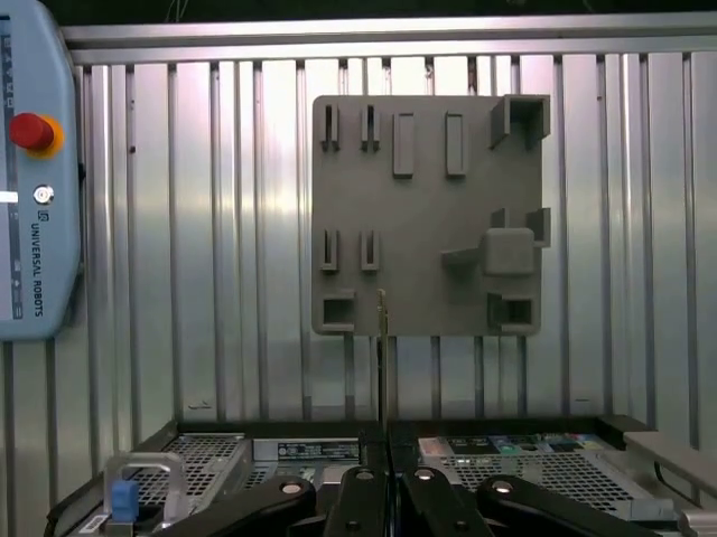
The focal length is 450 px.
Operator: how far away is the red button from the camera in this shot
A rough figure will do.
Robot: 36 cm
Operator: How far apart are the point at x=151, y=384 and the point at x=575, y=308 in real space, point to point? A rough figure will do.
Robot: 40 cm
Operator: Distance between the point at x=195, y=106 and the point at x=29, y=415 please
A rough figure will do.
Robot: 32 cm
Operator: Tell me the distance between the camera and the ribbed table seen at x=203, y=337. A rough figure will do.
Robot: 41 cm
